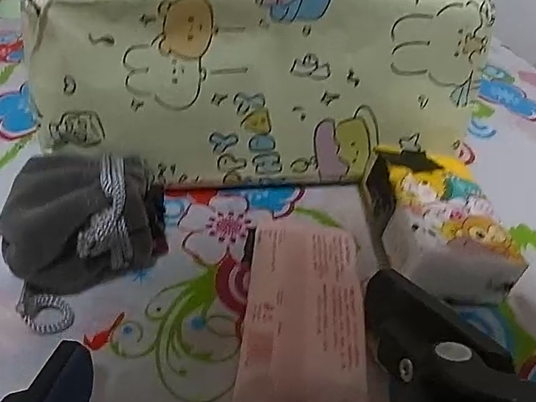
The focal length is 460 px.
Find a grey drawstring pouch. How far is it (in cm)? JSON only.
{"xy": [79, 231], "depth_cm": 14.2}
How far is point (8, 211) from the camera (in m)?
0.142
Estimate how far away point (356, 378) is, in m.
0.128
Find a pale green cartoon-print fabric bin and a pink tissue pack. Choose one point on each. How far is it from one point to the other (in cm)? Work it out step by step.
Pale green cartoon-print fabric bin: at (256, 72), depth ≈ 16.7 cm
Pink tissue pack: at (304, 338), depth ≈ 13.7 cm
Difference across the image ≈ 9.4 cm
Depth difference = 16.7 − 13.7 = 3.0 cm
Straight-line distance = √(difference across the image² + depth difference²) = √(9.4² + 3.0²) = 9.9 cm
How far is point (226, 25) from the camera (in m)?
0.153
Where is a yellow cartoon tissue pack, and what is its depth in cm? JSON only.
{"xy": [452, 235], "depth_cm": 15.1}
